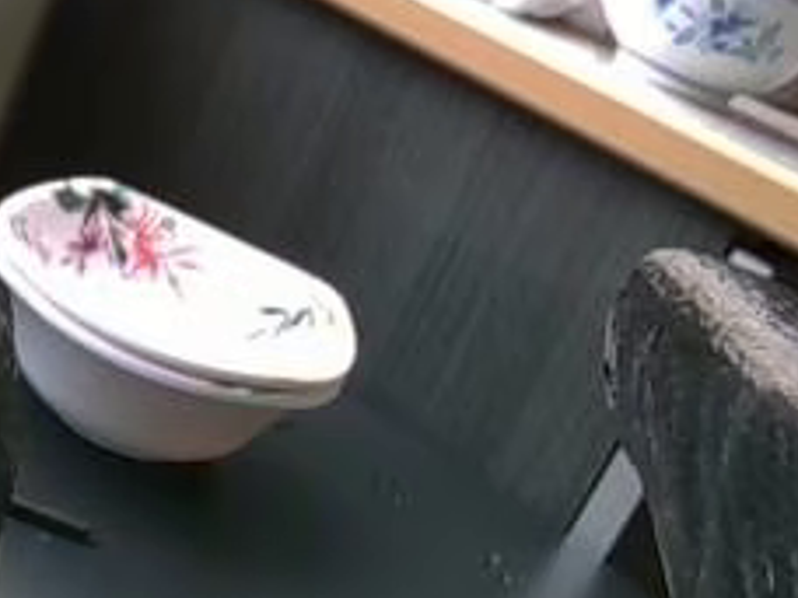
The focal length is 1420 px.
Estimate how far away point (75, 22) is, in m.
0.783
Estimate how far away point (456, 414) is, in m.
0.654
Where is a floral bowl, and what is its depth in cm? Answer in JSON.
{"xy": [698, 22], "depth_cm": 65.0}
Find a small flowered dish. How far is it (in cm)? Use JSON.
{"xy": [145, 274], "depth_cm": 57.0}
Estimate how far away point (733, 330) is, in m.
0.085
